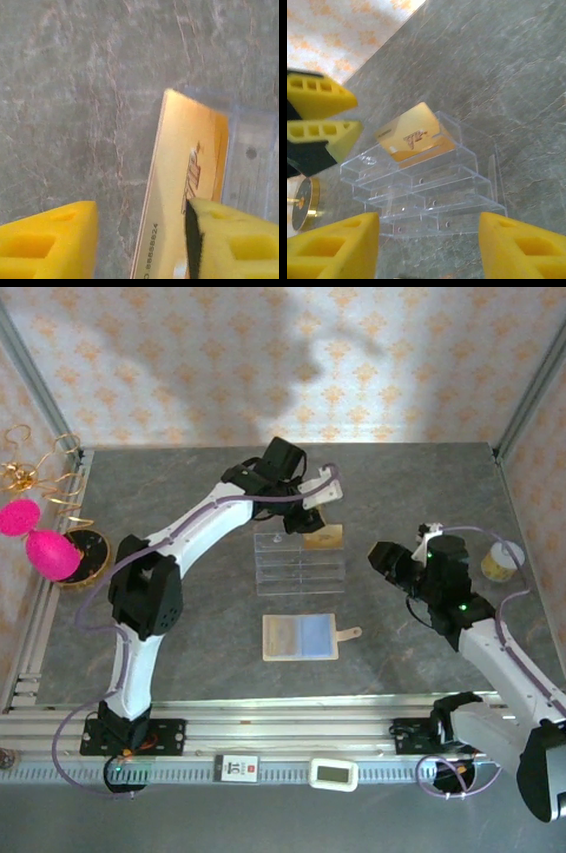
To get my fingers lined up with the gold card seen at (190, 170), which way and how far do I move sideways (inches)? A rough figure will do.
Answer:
Right: 1 inch.
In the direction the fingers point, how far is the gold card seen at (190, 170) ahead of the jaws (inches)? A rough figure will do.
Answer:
2 inches.
